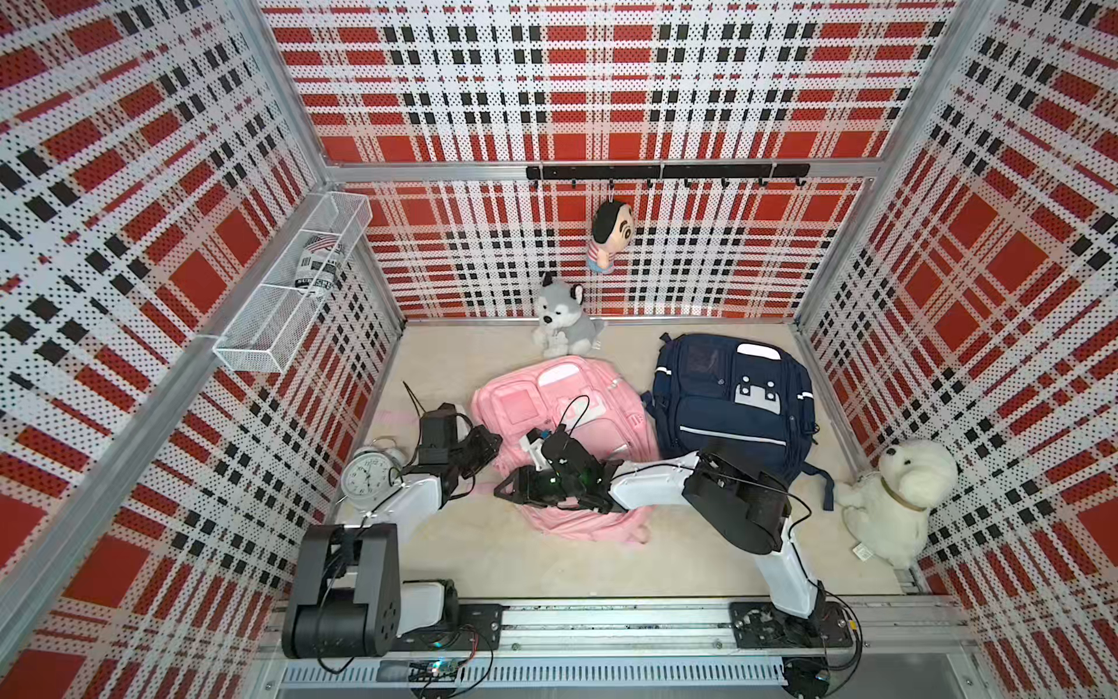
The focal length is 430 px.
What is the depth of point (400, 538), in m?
0.52
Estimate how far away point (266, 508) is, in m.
0.76
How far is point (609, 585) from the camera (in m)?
0.80
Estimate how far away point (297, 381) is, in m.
0.85
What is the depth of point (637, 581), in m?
0.80
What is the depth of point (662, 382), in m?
1.06
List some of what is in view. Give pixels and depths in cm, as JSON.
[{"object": "striped can in basket", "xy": [318, 267], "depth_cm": 74.6}, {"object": "white wire mesh basket", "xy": [266, 335], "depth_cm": 69.5}]
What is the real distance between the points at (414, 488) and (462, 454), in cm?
18.0
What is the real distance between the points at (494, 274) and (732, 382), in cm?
68.9
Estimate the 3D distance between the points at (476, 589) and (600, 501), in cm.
31.6
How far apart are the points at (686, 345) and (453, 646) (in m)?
0.81
